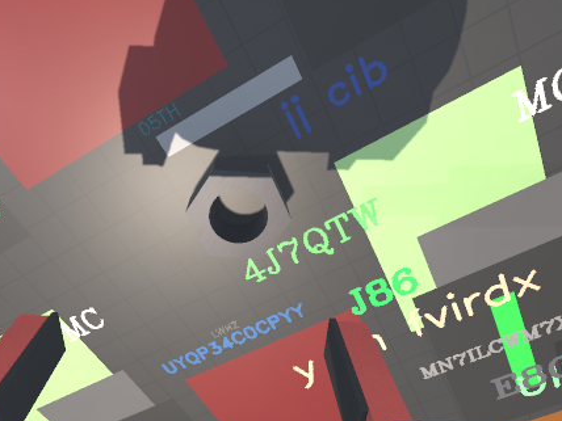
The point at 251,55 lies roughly 11.2 cm from the fingertips.
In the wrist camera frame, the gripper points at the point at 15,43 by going up.
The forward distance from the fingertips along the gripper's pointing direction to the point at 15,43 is 9.0 cm.
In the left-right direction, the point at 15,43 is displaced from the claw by 7.6 cm to the left.
